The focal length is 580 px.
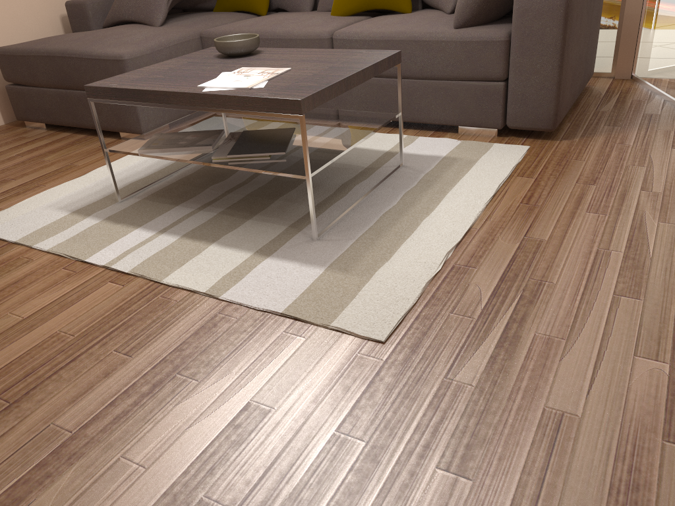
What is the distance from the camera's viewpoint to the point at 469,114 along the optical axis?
3186 mm

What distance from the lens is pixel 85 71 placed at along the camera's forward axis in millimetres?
3566

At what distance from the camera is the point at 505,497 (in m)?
1.22

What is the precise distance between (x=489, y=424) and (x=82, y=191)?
238 centimetres

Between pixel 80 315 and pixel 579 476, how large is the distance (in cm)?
157

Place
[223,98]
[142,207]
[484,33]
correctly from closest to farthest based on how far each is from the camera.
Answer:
1. [223,98]
2. [142,207]
3. [484,33]

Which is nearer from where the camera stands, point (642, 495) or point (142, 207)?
point (642, 495)

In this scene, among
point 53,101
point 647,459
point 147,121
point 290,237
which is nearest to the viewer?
point 647,459

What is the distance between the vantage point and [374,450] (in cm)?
135

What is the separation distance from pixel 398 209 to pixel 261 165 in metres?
0.60

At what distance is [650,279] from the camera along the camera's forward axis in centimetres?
188

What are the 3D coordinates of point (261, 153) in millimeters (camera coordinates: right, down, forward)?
(-310, -406, 2378)

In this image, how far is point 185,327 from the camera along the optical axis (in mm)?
1849

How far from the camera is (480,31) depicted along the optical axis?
2.99m

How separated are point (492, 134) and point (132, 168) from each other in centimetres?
197

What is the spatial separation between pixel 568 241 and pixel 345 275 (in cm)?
83

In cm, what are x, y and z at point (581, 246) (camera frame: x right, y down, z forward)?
(87, -2, 210)

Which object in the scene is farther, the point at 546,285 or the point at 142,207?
the point at 142,207

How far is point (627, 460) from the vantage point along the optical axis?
4.18 ft

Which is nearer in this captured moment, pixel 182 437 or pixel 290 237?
pixel 182 437

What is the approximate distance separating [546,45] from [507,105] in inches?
14.0

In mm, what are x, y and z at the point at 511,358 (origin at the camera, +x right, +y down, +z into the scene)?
(474, 289, 1595)

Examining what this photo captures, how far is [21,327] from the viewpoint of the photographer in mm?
1920
